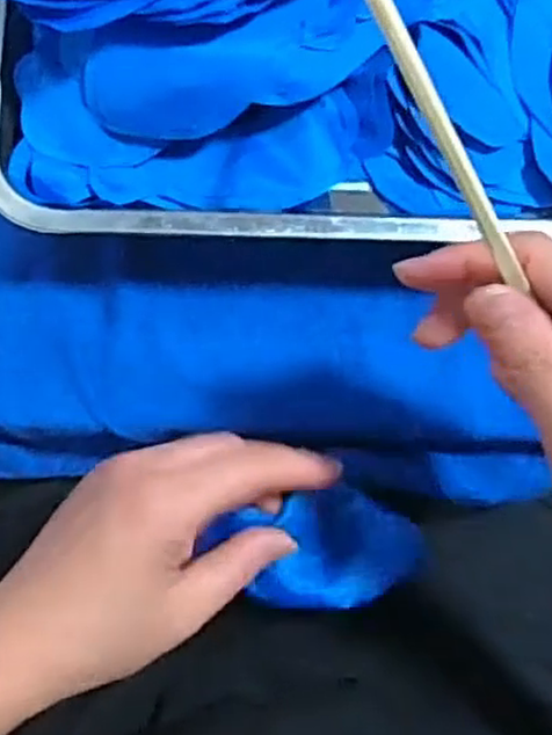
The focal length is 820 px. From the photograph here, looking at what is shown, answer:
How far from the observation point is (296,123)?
35.7 cm

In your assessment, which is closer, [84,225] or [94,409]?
[84,225]

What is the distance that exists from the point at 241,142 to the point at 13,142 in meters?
0.101

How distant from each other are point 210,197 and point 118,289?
0.193 ft

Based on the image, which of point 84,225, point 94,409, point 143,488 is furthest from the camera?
point 94,409

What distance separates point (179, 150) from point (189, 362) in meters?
0.095

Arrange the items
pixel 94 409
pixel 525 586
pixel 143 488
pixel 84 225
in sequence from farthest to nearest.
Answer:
pixel 525 586 → pixel 94 409 → pixel 84 225 → pixel 143 488

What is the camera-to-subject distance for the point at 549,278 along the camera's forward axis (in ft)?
0.846

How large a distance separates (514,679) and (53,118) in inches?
12.43

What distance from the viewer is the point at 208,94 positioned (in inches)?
13.37

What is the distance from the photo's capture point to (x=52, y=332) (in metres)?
0.362

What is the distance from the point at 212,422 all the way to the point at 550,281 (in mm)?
166

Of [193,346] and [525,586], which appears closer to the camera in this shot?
[193,346]

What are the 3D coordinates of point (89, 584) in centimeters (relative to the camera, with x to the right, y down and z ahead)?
(-6.5, 7.4, 28.5)

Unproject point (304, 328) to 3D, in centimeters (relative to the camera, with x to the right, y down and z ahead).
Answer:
(1.2, -1.9, 37.4)

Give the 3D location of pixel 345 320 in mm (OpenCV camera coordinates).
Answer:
(30, -22, 374)

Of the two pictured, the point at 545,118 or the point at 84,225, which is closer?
the point at 84,225

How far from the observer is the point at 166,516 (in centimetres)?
29.0

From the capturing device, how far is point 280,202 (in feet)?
1.141

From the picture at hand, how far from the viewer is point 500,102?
1.227 ft

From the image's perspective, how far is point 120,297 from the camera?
0.362 metres

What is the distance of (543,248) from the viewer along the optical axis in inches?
10.12

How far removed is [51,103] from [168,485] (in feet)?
0.565
